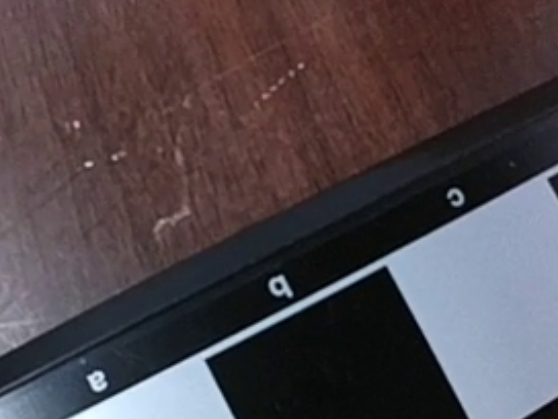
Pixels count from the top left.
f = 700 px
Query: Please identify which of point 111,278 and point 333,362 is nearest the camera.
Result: Point 333,362 is closest.
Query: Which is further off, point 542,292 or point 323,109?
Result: Point 323,109 is more distant.
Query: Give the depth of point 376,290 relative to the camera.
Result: About 10.7 cm.
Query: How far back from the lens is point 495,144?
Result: Somewhere near 11.4 cm.
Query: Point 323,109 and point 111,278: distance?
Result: approx 5.1 cm
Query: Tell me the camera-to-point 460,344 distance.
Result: The depth is 10.4 cm.
